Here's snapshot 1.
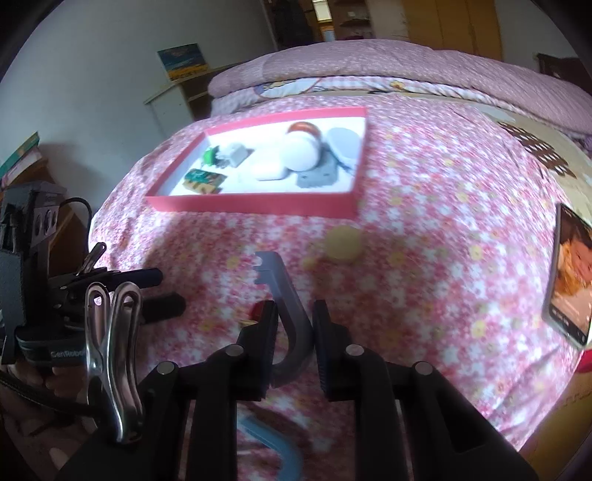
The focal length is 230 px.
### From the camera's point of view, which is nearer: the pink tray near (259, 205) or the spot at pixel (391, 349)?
The spot at pixel (391, 349).

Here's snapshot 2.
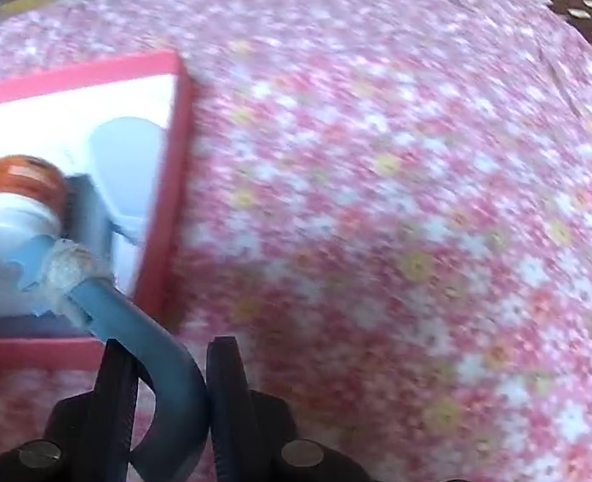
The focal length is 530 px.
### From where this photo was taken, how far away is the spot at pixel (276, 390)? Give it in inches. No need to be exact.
Approximately 7 in.

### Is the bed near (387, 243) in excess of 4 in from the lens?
Yes.

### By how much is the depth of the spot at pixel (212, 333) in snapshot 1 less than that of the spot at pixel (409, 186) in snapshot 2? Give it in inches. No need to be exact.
3 in.

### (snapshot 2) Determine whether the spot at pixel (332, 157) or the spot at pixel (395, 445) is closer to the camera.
The spot at pixel (395, 445).

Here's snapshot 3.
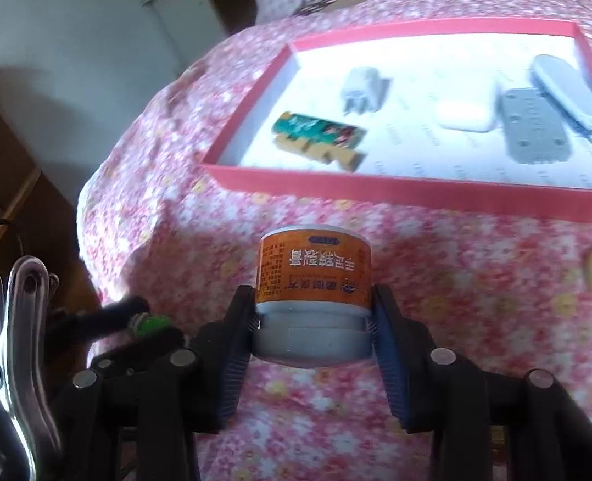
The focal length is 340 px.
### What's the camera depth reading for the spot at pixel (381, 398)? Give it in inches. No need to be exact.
Approximately 6 in.

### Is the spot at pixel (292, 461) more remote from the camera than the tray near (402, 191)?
No.

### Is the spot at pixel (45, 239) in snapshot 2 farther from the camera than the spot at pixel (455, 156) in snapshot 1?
No.

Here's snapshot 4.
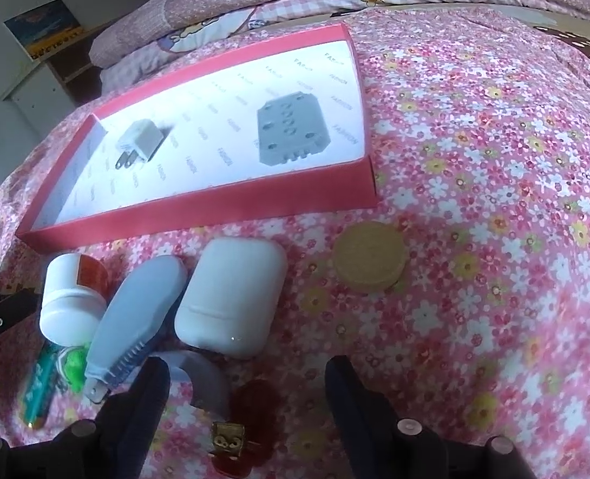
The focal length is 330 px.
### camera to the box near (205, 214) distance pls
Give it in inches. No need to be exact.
Approximately 7 in.

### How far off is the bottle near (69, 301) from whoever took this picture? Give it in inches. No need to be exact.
Approximately 6 in.

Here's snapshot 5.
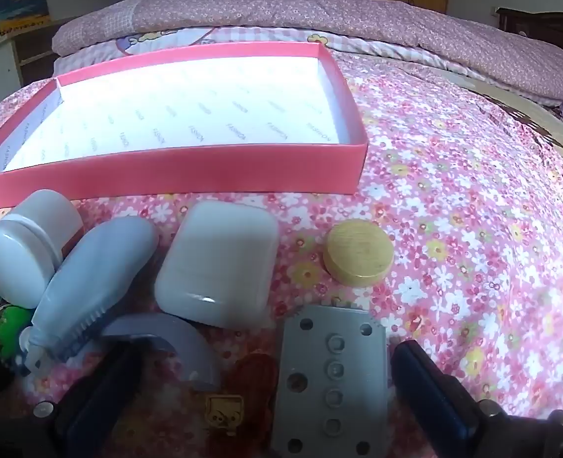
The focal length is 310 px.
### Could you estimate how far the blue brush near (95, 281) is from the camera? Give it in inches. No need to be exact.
Approximately 4 in.

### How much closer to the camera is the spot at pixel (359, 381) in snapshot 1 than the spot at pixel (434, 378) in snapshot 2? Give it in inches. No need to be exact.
4 in.

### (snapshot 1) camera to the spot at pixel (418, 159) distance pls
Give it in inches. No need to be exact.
Approximately 8 in.

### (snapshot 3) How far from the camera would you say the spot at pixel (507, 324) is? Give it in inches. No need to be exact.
Approximately 5 in.

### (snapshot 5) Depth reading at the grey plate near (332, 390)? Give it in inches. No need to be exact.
Approximately 4 in.

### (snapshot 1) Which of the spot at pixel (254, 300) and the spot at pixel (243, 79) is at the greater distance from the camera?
The spot at pixel (243, 79).

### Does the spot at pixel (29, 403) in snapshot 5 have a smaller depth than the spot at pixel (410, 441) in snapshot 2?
Yes.

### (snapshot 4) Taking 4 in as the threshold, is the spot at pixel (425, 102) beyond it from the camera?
Yes.

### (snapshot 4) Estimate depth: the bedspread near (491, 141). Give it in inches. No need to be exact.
Approximately 6 in.

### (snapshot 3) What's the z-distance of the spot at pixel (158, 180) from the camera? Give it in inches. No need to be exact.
Approximately 12 in.

